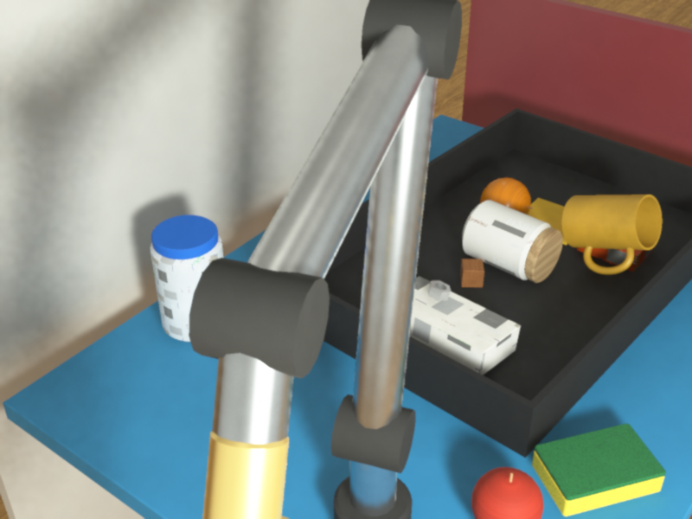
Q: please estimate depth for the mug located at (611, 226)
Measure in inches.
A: The distance from the camera to the mug located at (611, 226) is 46.1 inches.
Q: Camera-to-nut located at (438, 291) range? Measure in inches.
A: From the lens, the nut located at (438, 291) is about 43.9 inches away.
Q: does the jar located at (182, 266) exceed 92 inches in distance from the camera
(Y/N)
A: N
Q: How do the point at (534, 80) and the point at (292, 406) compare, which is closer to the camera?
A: In the comparison between the point at (534, 80) and the point at (292, 406), the closer to the camera is the point at (292, 406).
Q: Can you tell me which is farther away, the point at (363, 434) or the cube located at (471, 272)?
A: Of the point at (363, 434) and the cube located at (471, 272), the more distant from the viewpoint is the cube located at (471, 272).
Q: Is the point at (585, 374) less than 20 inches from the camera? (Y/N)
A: N
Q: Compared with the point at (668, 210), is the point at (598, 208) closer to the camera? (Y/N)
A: Y
